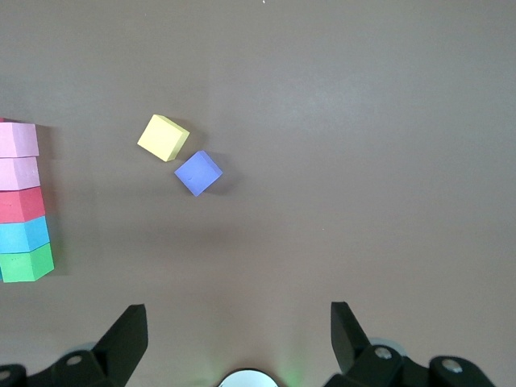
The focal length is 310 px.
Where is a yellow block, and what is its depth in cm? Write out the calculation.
Pixel: (164, 137)
Edge pixels: (153, 153), (173, 122)
Span in the image = sqrt((173 - 153)**2 + (153 - 122)**2) = 37 px
Real span ~ 6.7 cm
Depth = focal length * real span / span in the image = 310 * 6.7 / 37 = 56.1 cm
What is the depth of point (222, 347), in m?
0.70
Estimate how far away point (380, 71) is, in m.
0.59
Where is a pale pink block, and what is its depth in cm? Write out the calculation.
Pixel: (18, 172)
Edge pixels: (19, 158), (20, 190)
Span in the image = sqrt((20 - 19)**2 + (190 - 158)**2) = 32 px
Real span ~ 5.9 cm
Depth = focal length * real span / span in the image = 310 * 5.9 / 32 = 57.2 cm
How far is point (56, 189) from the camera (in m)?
0.64
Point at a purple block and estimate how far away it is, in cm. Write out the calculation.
Pixel: (197, 173)
Edge pixels: (188, 160), (210, 185)
Span in the image = sqrt((210 - 188)**2 + (185 - 160)**2) = 33 px
Real span ~ 5.9 cm
Depth = focal length * real span / span in the image = 310 * 5.9 / 33 = 55.4 cm
